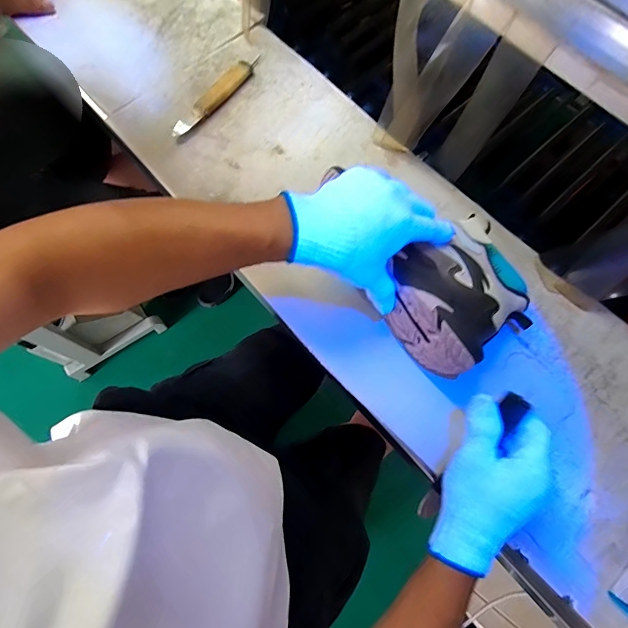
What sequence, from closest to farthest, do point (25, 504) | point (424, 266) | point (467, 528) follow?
1. point (25, 504)
2. point (467, 528)
3. point (424, 266)

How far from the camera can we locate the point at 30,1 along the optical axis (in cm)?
62.4

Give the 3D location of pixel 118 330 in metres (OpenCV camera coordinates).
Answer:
(-0.567, 0.049, 1.149)

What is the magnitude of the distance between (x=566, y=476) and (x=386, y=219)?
0.342m

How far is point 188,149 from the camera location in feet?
1.859

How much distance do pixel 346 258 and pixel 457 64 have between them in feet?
0.872

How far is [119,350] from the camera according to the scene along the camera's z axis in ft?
3.865

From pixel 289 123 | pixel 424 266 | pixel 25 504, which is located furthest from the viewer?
pixel 289 123

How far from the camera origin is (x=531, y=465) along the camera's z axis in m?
0.357

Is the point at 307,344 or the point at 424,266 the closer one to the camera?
the point at 424,266

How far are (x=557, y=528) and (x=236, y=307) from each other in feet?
3.465

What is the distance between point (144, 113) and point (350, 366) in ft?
1.614

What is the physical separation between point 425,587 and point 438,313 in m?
0.251

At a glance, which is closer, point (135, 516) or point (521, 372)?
point (135, 516)

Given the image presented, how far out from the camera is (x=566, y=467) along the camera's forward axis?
435 mm

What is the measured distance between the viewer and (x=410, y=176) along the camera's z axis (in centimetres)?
54.9

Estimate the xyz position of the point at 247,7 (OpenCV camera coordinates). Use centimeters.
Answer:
(-10.4, -48.2, 62.4)

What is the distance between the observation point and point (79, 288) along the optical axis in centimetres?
32.5

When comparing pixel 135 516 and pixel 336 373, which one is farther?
pixel 336 373

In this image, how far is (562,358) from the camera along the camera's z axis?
474mm

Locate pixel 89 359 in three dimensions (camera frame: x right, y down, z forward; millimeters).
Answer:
(-647, 133, 1144)

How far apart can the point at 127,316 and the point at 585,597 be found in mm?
1135

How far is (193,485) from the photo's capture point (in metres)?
0.324
